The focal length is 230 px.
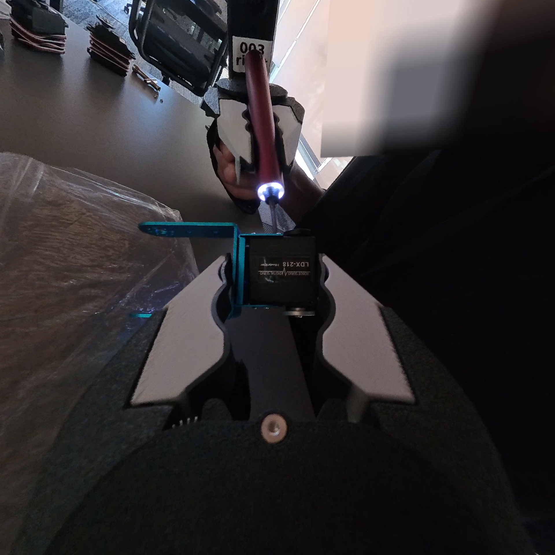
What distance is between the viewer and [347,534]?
0.126ft

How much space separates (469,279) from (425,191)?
0.329ft

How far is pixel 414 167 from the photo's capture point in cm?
25.9

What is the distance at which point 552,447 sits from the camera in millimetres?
153

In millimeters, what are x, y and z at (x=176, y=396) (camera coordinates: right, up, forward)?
(-27, -31, 62)

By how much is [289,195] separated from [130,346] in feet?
1.138

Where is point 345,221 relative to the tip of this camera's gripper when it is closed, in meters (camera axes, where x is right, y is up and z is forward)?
(0.090, 0.059, 0.156)

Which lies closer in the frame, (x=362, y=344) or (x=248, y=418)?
(x=362, y=344)

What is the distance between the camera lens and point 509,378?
169mm

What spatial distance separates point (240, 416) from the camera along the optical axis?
16.8 cm

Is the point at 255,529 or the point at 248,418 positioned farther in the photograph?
the point at 248,418

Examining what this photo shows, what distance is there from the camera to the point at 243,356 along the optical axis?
199 millimetres

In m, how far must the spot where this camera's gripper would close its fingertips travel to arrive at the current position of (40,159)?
0.209

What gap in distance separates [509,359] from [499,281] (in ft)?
0.191

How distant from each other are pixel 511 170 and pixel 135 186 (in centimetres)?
34.1

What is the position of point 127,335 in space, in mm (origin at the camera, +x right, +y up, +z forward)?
(-99, -38, 153)

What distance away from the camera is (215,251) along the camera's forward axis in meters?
0.254

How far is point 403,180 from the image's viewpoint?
10.32 inches

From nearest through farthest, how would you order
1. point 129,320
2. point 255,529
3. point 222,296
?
point 255,529
point 222,296
point 129,320

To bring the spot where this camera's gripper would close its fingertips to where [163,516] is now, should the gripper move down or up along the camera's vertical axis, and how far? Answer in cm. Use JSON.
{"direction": "down", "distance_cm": 5.5}

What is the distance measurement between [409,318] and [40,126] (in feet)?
1.239

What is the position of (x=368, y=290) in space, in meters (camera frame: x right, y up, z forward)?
(0.102, -0.014, 0.262)

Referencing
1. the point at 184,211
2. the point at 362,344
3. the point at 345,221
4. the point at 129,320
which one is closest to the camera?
the point at 362,344

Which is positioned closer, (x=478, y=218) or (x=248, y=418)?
(x=248, y=418)

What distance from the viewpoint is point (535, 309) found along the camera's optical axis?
0.547ft

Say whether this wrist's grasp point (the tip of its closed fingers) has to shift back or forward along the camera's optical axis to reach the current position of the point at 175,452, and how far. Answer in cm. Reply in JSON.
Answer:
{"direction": "back", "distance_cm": 10.5}

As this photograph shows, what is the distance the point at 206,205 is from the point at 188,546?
297mm
